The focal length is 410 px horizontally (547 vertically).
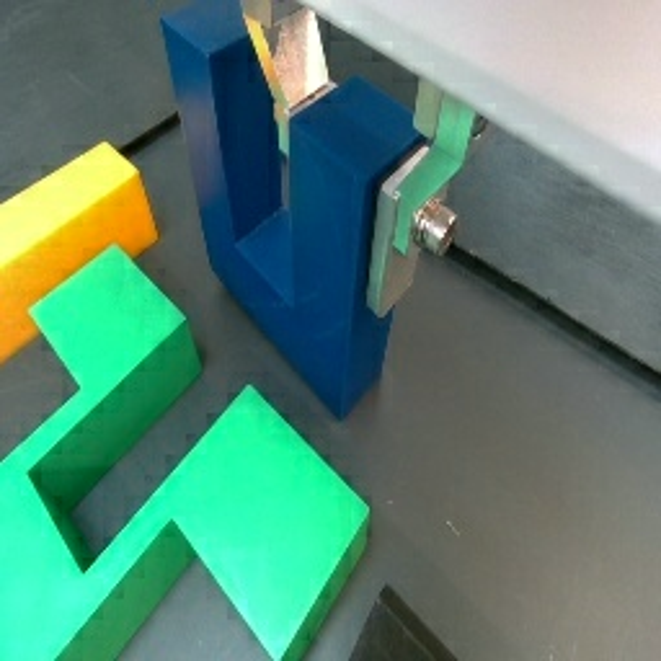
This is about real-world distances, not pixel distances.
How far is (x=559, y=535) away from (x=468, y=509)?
3.5 centimetres

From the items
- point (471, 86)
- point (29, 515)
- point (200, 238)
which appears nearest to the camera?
point (471, 86)

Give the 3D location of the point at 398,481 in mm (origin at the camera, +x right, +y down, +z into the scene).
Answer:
(32, 47, 171)

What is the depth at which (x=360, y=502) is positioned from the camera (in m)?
0.136

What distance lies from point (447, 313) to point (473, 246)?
33 millimetres

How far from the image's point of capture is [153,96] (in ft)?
0.991

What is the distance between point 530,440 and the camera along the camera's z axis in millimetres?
179

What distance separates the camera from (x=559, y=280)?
20.4 cm

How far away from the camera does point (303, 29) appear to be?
12.9cm

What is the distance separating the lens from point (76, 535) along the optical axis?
6.04 inches

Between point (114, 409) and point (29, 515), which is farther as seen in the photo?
point (114, 409)

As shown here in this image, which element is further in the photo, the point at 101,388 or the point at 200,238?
the point at 200,238

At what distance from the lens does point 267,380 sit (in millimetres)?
197

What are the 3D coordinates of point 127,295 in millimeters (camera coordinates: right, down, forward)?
(-90, -13, 185)

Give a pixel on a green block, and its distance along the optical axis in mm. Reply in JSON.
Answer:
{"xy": [249, 507], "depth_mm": 136}

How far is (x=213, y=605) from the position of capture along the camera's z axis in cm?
14.9

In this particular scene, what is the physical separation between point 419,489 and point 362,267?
78 millimetres

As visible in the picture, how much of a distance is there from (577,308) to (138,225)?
240mm
